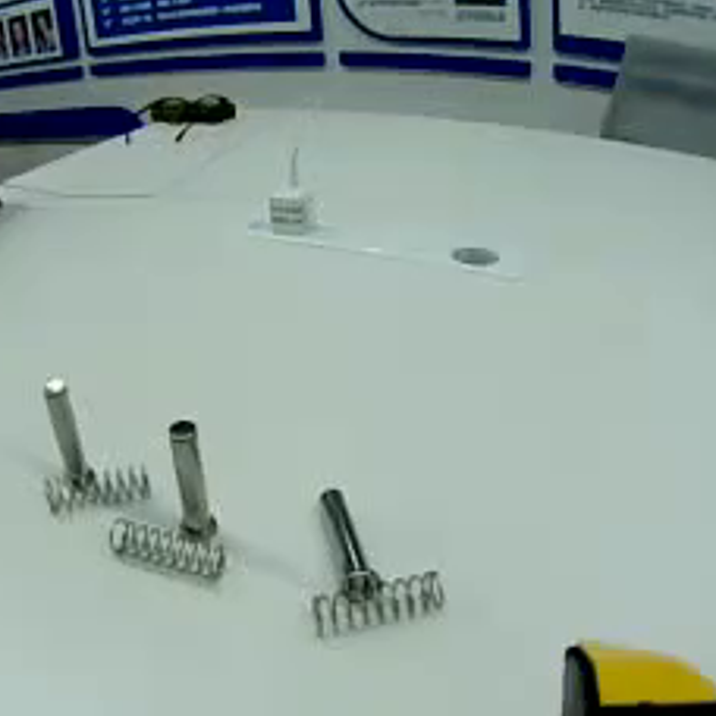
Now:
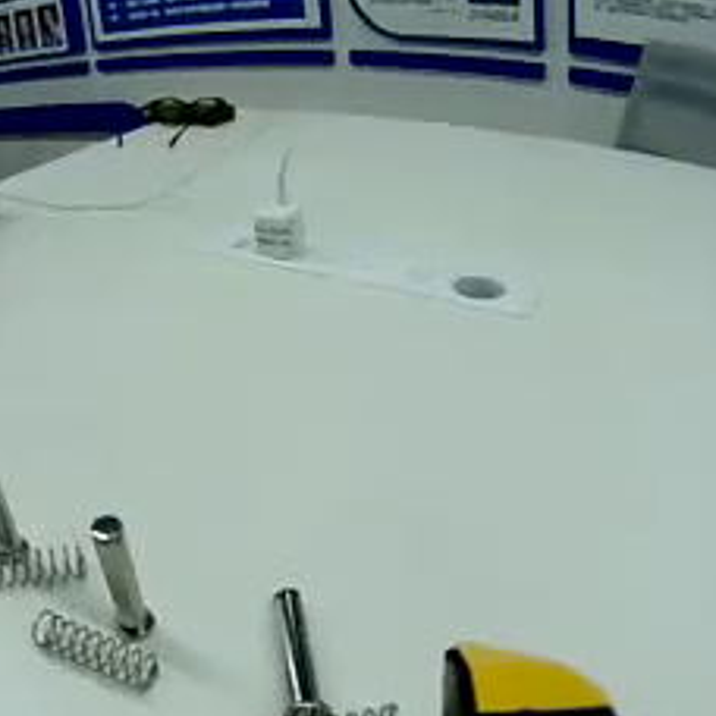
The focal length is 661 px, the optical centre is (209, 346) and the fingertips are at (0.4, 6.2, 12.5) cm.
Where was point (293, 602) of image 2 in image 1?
[337, 500]
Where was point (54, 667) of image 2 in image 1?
[130, 568]
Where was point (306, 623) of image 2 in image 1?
[350, 516]
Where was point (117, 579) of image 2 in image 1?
[188, 482]
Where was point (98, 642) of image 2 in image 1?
[170, 541]
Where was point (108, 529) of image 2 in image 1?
[183, 431]
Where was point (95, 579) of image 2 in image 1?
[162, 490]
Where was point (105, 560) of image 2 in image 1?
[178, 462]
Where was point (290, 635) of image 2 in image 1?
[338, 527]
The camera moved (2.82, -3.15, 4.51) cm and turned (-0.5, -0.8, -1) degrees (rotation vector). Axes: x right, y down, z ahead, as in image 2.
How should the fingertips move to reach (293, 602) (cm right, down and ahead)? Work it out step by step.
Same point in image 1: (337, 500)
Lens distortion: too large to triangulate
Depth by eye ≈ 24.0 cm
Right of the camera ≈ 3.2 cm
Down from the camera ≈ 9.9 cm
Offset = (right, down, depth) - fingertips = (3.2, 9.9, 24.0) - (0.4, 6.2, 12.5) = (2.8, 3.7, 11.5) cm
Between the fingers? no
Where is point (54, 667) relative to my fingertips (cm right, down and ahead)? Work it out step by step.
Same point in image 1: (130, 568)
Lens distortion: too large to triangulate
Depth by eye ≈ 23.2 cm
Right of the camera ≈ -6.0 cm
Down from the camera ≈ 12.5 cm
Offset = (right, down, depth) - fingertips = (-6.0, 12.5, 23.2) - (0.4, 6.2, 12.5) = (-6.4, 6.3, 10.7) cm
Between the fingers? no
